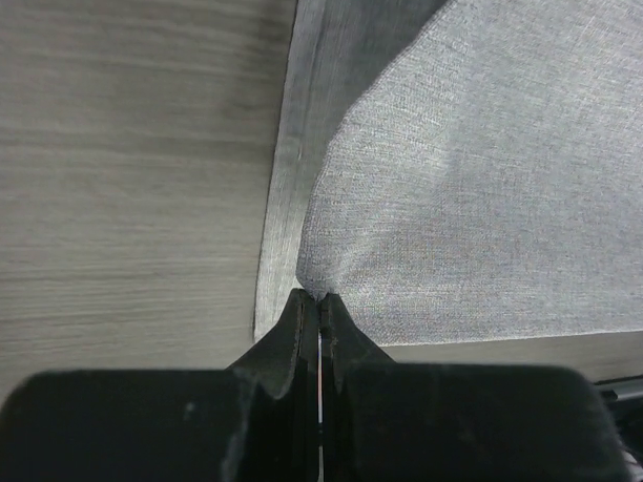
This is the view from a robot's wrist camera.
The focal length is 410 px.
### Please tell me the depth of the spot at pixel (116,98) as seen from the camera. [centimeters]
Estimated at 14.5 centimeters.

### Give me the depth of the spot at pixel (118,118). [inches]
5.9 inches or so.

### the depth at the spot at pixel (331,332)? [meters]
I'd estimate 0.097 meters.

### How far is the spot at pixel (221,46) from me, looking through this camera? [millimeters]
It's about 143 millimeters away.

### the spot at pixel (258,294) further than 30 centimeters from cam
nope

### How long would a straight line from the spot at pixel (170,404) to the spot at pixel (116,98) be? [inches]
My estimate is 5.6 inches.

